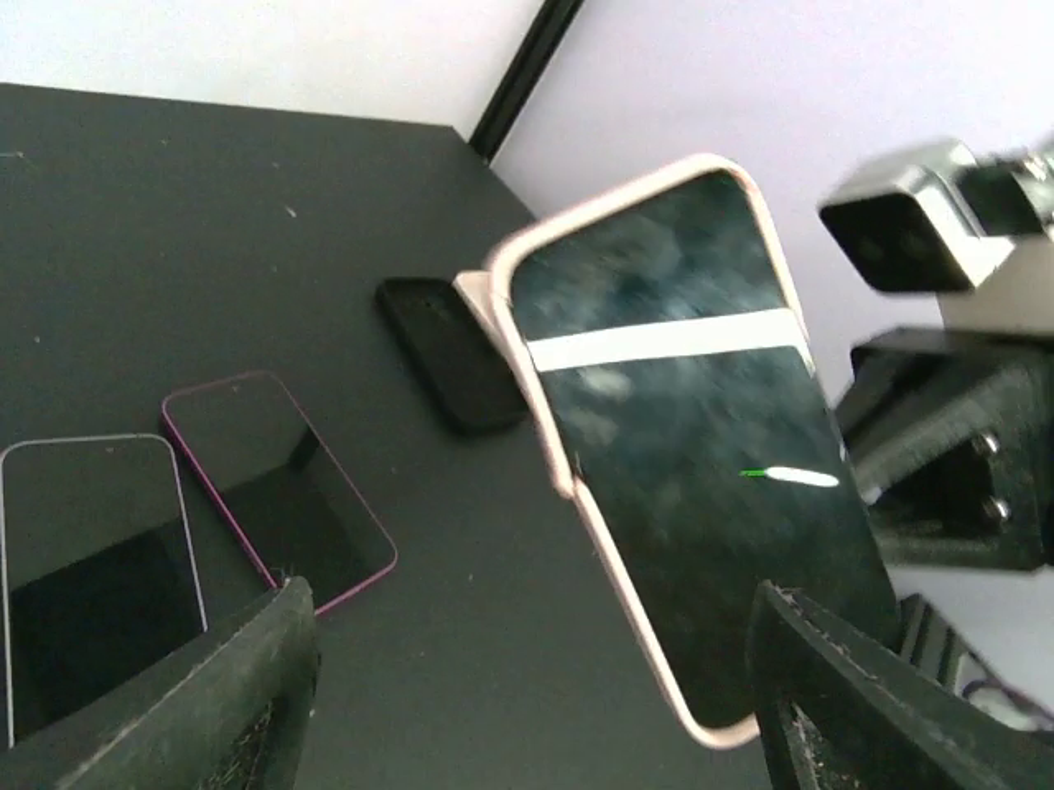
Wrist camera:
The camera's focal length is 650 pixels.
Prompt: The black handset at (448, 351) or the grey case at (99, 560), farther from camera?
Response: The black handset is deeper.

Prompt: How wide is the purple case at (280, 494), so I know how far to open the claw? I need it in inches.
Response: I'd estimate 2.9 inches.

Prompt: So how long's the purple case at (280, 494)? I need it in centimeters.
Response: About 14.9 centimeters, I think.

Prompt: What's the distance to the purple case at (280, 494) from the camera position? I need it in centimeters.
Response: Estimated at 35.6 centimeters.

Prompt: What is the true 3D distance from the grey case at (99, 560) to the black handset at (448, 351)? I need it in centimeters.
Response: roughly 28.4 centimeters

